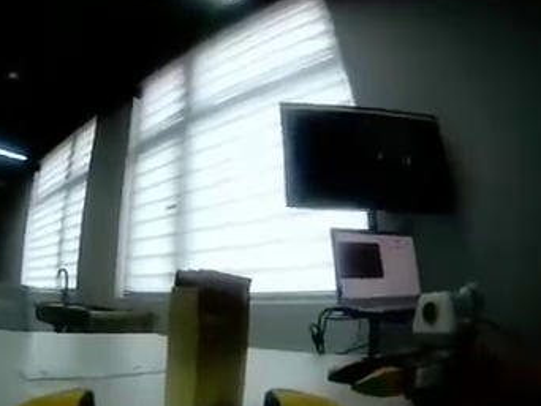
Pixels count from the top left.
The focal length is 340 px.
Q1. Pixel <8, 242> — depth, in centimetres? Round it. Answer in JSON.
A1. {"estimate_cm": 419}

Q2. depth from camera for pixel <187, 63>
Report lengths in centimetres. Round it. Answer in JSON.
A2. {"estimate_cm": 258}

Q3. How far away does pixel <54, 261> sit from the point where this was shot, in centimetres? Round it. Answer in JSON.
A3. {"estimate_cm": 318}

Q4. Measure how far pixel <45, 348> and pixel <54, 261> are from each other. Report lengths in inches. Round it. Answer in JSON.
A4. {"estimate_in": 126}

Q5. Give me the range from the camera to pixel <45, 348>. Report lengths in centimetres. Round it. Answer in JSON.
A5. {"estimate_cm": 61}

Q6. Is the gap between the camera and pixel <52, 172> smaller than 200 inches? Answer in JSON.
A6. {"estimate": true}

